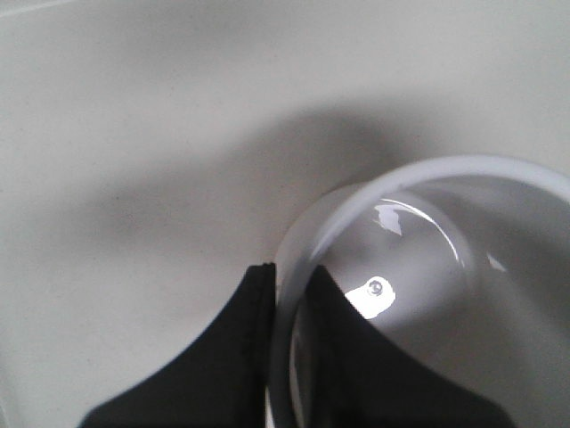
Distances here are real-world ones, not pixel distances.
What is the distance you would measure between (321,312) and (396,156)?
0.359 feet

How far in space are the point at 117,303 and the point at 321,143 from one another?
0.10 metres

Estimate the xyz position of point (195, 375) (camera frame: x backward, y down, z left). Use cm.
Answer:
(-6.8, 2.8, 1.4)

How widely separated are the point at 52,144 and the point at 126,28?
52 millimetres

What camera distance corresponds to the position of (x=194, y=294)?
0.17 meters

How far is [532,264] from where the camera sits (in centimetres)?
14.6

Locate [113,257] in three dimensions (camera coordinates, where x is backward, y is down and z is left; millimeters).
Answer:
(-169, 24, 66)

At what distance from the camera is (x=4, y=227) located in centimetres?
16.3

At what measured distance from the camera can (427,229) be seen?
181 mm

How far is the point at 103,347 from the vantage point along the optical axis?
16.8 cm

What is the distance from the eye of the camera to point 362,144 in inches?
7.21

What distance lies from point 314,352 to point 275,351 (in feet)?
0.04

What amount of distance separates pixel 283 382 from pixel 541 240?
3.66 inches

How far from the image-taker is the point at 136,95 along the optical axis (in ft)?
0.56

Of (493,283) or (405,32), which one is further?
(405,32)

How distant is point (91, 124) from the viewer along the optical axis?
0.547 ft

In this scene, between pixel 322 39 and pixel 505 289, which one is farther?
pixel 322 39

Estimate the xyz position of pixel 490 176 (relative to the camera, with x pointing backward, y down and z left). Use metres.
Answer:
(-0.111, -0.005, -0.052)

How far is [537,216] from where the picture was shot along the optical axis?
13.0 cm

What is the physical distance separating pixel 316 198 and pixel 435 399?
12.2 cm
